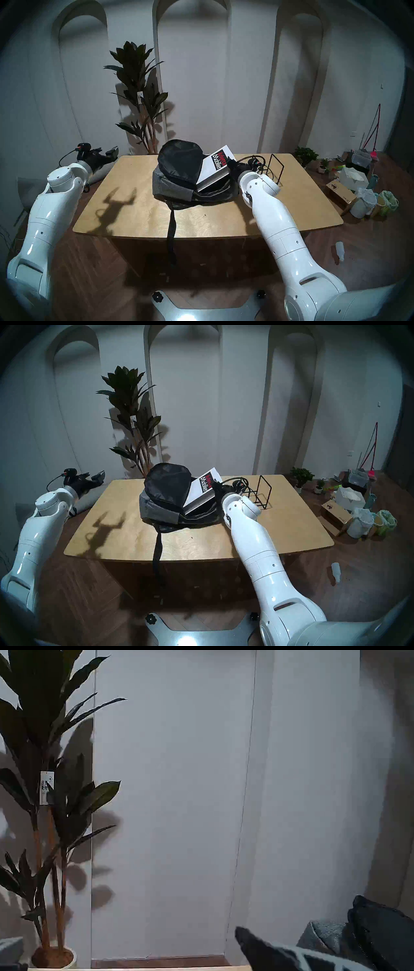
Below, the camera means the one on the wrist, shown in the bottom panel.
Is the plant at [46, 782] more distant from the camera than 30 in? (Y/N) Y
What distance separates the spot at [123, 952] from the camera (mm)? 1699 mm
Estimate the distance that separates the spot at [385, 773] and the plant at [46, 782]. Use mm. 1952 mm
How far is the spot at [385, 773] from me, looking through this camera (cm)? 209.3 cm
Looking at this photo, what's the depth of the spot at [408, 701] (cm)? 209.2 cm
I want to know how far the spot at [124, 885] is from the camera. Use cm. 165.0 cm
